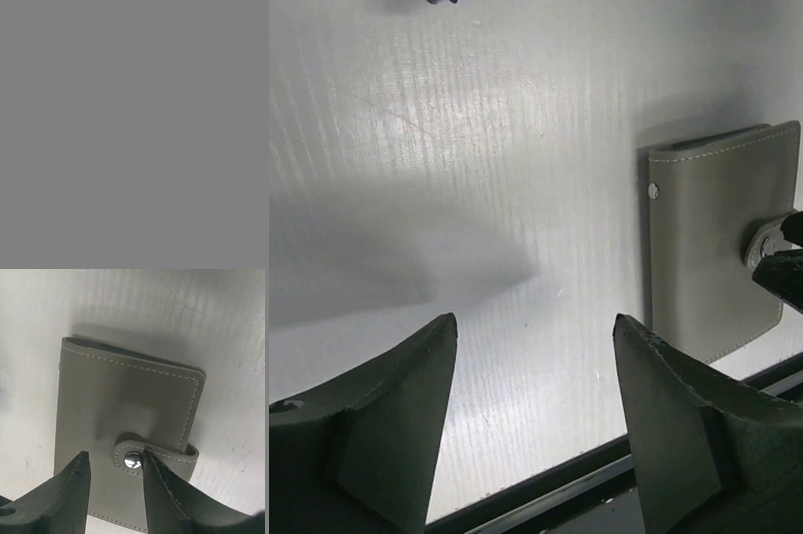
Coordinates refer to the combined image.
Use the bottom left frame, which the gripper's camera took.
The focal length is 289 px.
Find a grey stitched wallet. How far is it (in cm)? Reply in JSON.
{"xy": [118, 397], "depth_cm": 14.7}
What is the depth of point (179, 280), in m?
0.136
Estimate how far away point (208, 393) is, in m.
0.152
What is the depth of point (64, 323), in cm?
16.2
